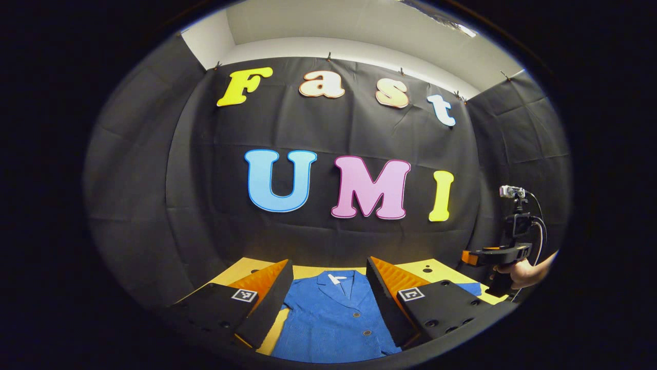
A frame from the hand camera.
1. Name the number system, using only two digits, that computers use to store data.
Binary
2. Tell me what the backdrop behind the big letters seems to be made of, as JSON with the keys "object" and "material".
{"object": "backdrop", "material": "fabric"}
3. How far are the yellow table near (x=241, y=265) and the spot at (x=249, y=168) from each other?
520 mm
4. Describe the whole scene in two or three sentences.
A wide fisheye view shows a blue garment with buttons lying on a yellow surface, with two dark and orange gripper jaws on either side of it. Behind it hangs a black backdrop with large colourful letters spelling "Fast UMI". At the right, a hand holds another device with an orange tip.
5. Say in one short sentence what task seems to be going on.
Someone seems to be using grippers to handle or fold a piece of clothing.
